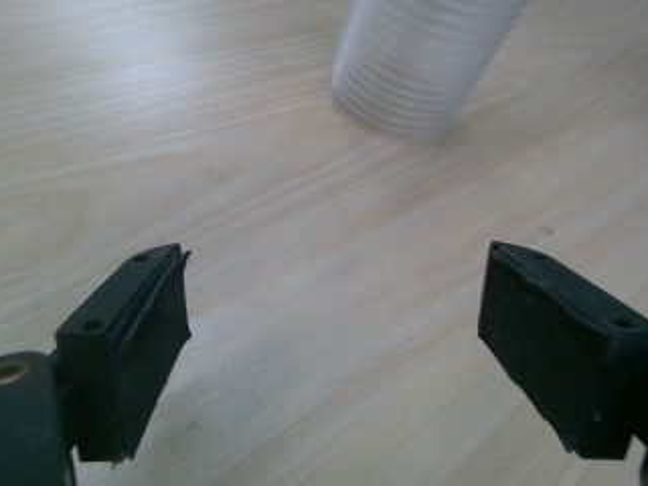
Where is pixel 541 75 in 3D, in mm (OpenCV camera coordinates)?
(141, -109, 296)

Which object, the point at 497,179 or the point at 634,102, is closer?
the point at 497,179

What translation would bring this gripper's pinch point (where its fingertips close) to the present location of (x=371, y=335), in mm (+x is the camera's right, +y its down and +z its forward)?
(15, 25, 42)

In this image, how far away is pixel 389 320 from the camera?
0.530 ft

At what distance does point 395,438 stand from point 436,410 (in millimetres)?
18

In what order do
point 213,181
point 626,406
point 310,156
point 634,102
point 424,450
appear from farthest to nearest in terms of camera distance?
point 634,102, point 310,156, point 213,181, point 424,450, point 626,406

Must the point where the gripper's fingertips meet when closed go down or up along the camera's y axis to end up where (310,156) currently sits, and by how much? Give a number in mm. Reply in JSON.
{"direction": "up", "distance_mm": 47}

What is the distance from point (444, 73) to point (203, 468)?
0.178 meters

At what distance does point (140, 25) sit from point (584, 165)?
0.250m

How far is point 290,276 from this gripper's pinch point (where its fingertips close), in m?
0.050

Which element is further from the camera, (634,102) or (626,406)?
(634,102)

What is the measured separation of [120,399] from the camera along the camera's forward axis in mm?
63

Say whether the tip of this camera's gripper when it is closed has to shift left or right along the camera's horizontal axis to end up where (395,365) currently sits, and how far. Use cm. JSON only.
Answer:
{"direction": "right", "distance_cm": 2.3}

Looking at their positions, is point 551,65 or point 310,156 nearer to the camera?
point 310,156

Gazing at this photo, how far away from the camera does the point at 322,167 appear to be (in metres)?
0.198

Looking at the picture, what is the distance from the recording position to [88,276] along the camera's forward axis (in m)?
0.141

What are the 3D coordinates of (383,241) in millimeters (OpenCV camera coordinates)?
(24, 0, 182)

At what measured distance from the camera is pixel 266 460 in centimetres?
12.5

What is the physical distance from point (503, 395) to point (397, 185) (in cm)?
9.6

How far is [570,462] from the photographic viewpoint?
0.488ft

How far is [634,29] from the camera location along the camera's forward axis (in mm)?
382

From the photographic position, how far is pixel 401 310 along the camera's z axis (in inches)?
6.51

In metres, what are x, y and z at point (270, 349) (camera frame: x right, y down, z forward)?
(-0.018, 0.035, 0.144)

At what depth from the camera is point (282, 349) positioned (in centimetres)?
14.5

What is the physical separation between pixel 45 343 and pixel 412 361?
0.388 ft

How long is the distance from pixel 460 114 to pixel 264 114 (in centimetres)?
11.2

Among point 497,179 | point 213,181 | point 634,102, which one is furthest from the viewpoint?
point 634,102
